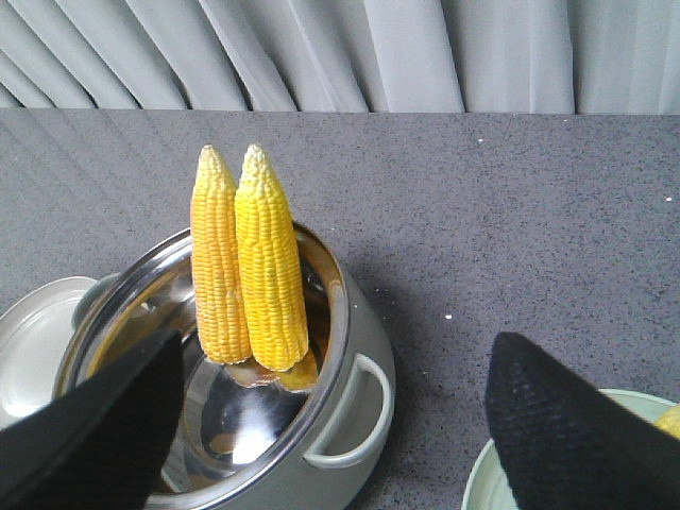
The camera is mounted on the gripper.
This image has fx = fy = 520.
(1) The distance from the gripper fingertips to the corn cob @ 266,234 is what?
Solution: 10.2 inches in a straight line.
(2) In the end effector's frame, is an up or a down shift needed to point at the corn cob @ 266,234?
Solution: It's down.
